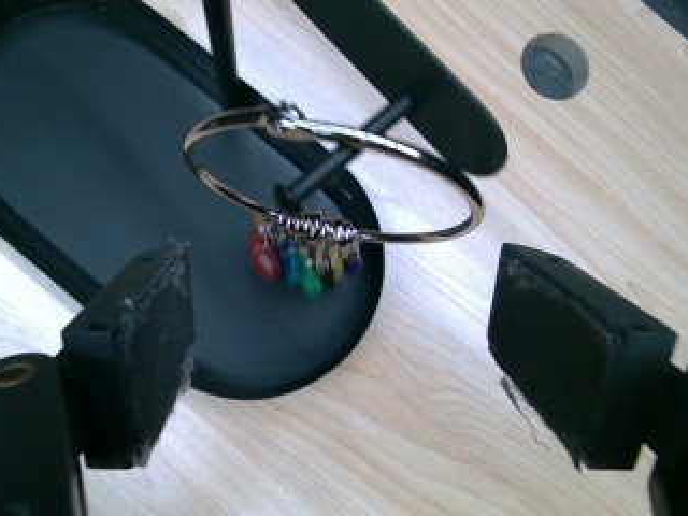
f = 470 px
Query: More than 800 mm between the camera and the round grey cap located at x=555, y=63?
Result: Nope
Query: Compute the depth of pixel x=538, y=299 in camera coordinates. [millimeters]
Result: ~87 mm
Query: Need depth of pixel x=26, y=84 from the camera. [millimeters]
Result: ~275 mm
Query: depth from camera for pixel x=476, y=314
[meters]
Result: ~0.307 m
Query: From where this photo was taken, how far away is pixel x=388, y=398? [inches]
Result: ~11.5 in
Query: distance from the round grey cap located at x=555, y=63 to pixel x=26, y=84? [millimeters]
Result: ~354 mm
